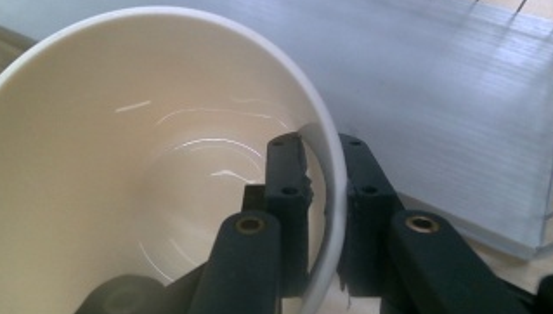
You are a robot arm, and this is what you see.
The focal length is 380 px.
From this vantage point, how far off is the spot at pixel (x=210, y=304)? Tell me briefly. Roughly 53 mm from the viewpoint.
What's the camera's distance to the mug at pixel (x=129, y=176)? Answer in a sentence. Its depth is about 166 mm.
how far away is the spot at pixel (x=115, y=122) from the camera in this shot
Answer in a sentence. It's roughly 147 mm from the lens.
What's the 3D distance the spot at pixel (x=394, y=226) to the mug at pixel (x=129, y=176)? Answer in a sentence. They're about 129 mm apart.
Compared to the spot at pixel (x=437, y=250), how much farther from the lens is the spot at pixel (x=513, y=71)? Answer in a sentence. I'd say 152 mm.
